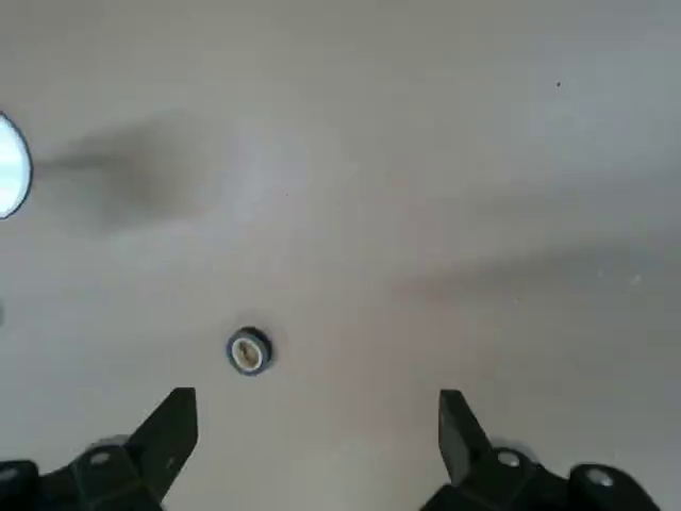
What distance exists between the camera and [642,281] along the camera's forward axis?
43.9cm

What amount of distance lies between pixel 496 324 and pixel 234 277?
30.6cm

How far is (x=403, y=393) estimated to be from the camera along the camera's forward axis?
490 mm

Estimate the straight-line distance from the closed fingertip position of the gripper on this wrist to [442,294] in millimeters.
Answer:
332

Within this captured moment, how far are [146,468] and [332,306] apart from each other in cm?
37.6

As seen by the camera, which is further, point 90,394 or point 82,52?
point 90,394

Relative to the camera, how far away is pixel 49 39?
1.519ft

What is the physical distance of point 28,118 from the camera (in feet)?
1.585

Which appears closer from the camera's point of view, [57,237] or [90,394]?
[57,237]

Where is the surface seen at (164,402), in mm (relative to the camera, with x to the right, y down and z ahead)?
(-53, 42, 123)

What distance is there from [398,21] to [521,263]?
0.286 meters

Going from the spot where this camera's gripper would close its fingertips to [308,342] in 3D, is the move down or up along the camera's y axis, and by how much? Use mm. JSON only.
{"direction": "down", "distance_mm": 45}

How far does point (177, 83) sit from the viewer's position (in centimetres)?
45.6

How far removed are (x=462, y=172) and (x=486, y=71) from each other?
10.3cm

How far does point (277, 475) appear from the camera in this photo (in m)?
0.529

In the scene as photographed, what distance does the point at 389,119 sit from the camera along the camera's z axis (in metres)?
0.438

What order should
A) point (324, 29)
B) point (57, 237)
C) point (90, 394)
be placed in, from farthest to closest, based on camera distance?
point (90, 394) → point (57, 237) → point (324, 29)

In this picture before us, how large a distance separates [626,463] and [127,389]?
2.021 ft

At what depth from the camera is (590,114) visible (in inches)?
16.38

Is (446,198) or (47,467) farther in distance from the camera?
(47,467)

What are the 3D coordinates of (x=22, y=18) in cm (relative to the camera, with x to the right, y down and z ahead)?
(-35.9, -27.3, 46.2)

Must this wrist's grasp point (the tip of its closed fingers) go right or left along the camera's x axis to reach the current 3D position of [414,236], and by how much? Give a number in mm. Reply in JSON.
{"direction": "right", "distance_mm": 88}

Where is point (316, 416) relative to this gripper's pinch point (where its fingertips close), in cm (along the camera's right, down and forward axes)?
(-2.4, 14.1, 35.2)

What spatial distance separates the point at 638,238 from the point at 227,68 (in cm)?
47.7

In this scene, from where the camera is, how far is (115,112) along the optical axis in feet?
1.539

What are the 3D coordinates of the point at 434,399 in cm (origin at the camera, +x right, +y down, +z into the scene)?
(10.9, 16.4, 48.8)

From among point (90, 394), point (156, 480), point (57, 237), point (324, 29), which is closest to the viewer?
point (156, 480)
